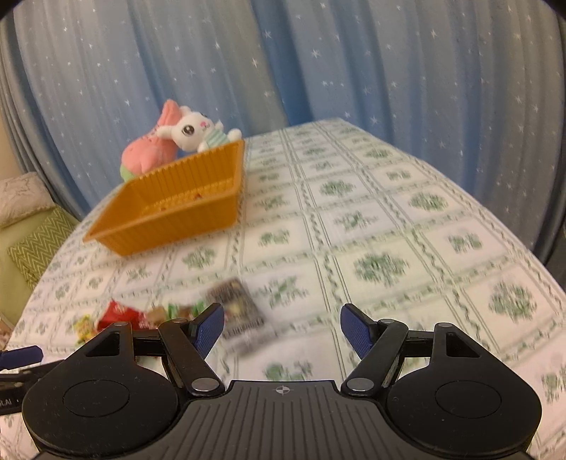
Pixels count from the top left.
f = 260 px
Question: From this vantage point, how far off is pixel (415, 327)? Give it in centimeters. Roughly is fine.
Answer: Approximately 18 centimetres.

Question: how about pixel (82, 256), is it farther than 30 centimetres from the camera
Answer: Yes.

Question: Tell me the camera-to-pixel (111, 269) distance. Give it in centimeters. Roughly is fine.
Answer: Approximately 37 centimetres.

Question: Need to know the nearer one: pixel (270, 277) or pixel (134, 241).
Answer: Pixel (270, 277).

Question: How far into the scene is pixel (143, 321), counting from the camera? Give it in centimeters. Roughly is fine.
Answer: Approximately 24 centimetres.

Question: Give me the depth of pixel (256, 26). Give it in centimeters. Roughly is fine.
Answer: Approximately 55 centimetres.

